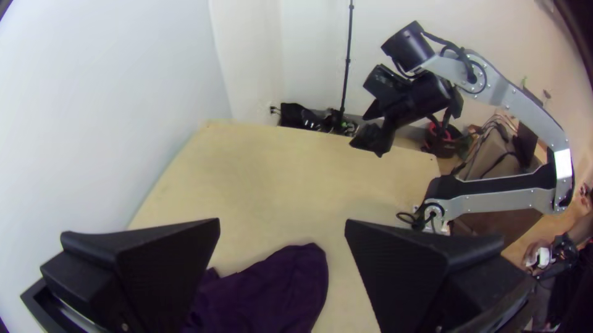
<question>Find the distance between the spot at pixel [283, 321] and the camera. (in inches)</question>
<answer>Around 10.5 inches.</answer>
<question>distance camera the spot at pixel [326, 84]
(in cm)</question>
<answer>Around 172.0 centimetres.</answer>
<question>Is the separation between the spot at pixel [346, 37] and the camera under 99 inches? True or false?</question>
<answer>True.</answer>
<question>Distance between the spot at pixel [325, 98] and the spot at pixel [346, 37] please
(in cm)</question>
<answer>Around 62.9 centimetres.</answer>
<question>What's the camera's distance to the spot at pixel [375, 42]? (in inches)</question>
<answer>Around 51.4 inches.</answer>
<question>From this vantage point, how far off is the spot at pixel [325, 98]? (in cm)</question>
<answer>Around 184.4 centimetres.</answer>
